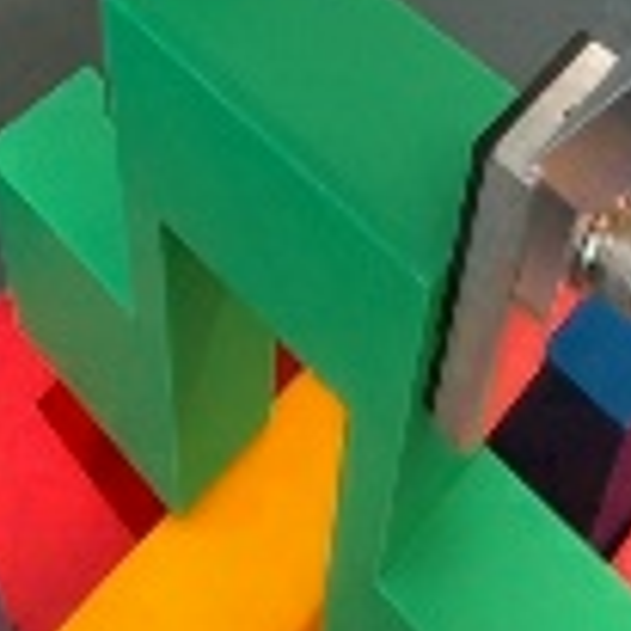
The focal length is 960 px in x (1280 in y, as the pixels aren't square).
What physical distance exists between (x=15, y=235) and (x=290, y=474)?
0.248ft

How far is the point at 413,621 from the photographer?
0.162m

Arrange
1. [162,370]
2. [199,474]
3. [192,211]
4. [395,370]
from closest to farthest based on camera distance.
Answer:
[395,370] < [192,211] < [162,370] < [199,474]

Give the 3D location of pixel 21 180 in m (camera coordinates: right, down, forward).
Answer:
(-0.064, -0.022, 0.207)

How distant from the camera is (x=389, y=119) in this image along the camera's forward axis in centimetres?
13.6

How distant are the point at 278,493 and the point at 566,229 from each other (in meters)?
0.117

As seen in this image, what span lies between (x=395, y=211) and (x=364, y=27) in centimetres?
3.0

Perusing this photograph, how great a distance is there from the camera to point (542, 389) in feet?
0.679

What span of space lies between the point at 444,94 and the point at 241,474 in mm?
100

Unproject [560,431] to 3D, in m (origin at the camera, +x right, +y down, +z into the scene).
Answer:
(0.052, 0.019, 0.208)

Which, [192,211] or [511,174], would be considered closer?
[511,174]

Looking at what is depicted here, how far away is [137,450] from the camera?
21.7 centimetres

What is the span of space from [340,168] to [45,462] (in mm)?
151

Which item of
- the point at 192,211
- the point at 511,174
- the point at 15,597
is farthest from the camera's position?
the point at 15,597

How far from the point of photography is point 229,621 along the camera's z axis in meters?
0.201

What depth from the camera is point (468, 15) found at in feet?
1.411

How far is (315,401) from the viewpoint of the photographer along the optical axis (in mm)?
228

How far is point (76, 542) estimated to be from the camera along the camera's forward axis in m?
0.241

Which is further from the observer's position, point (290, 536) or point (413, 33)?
point (290, 536)

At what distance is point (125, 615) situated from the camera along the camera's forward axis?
0.201 m

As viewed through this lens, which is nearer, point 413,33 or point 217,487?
point 413,33

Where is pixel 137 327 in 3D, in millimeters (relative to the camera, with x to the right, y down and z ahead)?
(-36, 2, 191)

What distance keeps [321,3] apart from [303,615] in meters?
0.099
